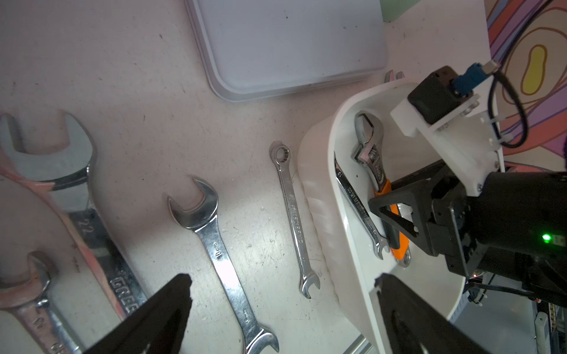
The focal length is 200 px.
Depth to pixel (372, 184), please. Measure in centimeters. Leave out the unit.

25

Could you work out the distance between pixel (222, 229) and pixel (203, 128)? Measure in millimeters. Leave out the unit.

80

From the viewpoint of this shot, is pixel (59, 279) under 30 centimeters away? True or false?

True

